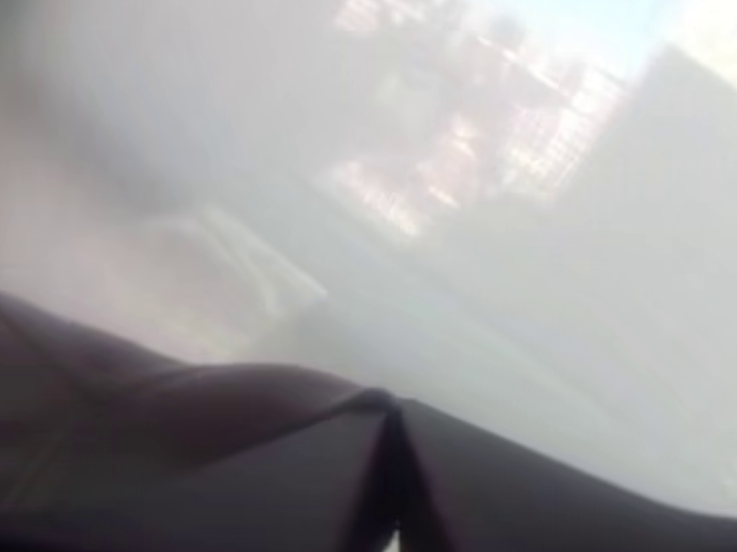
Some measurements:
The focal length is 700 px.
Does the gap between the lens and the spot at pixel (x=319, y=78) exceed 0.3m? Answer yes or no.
Yes.

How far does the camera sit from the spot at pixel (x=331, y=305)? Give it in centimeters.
59.8cm.

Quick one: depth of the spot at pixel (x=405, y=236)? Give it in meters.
0.562m.

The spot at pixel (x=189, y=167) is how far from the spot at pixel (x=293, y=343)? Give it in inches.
7.4in.

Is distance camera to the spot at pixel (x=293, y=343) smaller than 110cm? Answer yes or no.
Yes.

